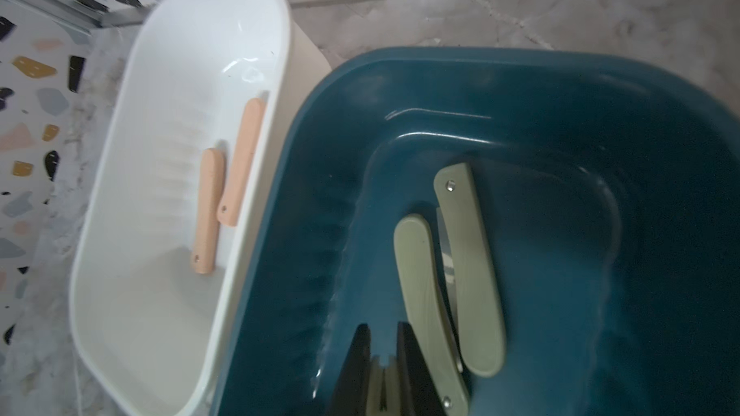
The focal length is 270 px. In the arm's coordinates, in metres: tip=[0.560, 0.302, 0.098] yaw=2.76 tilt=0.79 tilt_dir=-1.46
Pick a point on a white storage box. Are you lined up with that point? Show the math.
White storage box: at (220, 49)
Going straight down, the gripper lands at: (430, 307)
Offset right in the image ≈ -0.174 m
Offset up in the image ≈ 0.180 m
Image right, in the arm's axes = (cos(yaw), sin(yaw)) = (cos(2.76), sin(2.76)) = (-0.928, 0.372)
Image up, in the arm's axes = (-sin(yaw), cos(yaw)) = (-0.372, -0.928)
Move = offset right · image right + offset up · image up = -0.174 · (-0.928, 0.372) + 0.180 · (-0.372, -0.928) = (0.095, -0.232) m
Goal = tip + move = (0.560, 0.302) + (0.095, -0.232) = (0.655, 0.070) m
Distance to move = √(0.095² + (-0.232)²) = 0.251 m
Lined up (within 0.02 m)? 0.251 ≥ 0.02, so no
